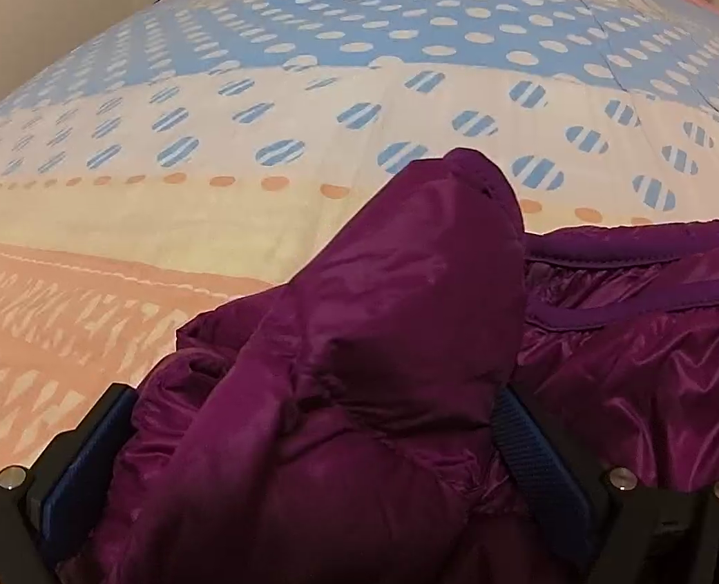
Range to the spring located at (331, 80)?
I don't see any spring in this image.

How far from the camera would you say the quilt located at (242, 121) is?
26.0 centimeters

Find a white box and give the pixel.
I don't see any white box in this image.

